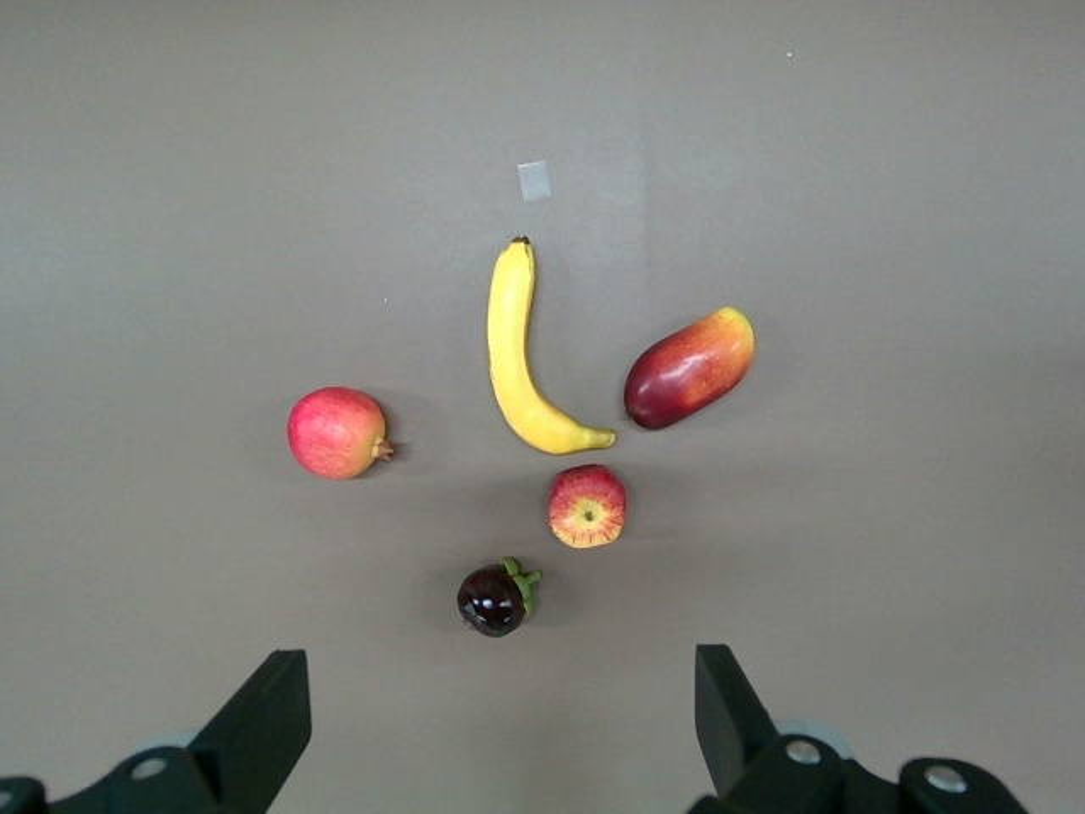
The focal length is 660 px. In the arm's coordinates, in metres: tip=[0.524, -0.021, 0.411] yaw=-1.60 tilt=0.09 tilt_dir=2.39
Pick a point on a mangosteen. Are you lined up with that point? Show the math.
Mangosteen: at (495, 597)
Going straight down, the gripper lands at: (562, 415)
Offset right in the picture ~ -0.058 m
Offset up in the picture ~ -0.147 m
Picture right, in the arm's axes = (cos(yaw), sin(yaw)) = (cos(-1.60), sin(-1.60)) = (-0.029, -1.000)
Picture up, in the arm's axes = (-sin(yaw), cos(yaw)) = (1.000, -0.029)
Move = offset right * picture right + offset up * picture up = -0.058 * (-0.029, -1.000) + (-0.147) * (1.000, -0.029) = (-0.145, 0.062) m
Target = tip + move = (0.524, -0.021) + (-0.145, 0.062) = (0.379, 0.041) m
Distance to move = sqrt((-0.145)**2 + 0.062**2) = 0.158 m
Lined up (within 0.02 m)? 0.158 >= 0.02, so no
